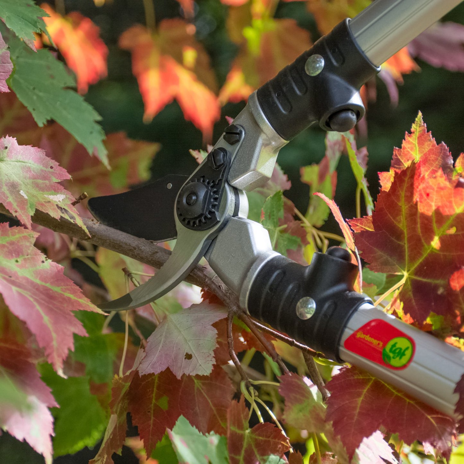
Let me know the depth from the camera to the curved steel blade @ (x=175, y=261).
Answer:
15.3 inches
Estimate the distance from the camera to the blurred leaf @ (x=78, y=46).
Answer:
24.7 inches
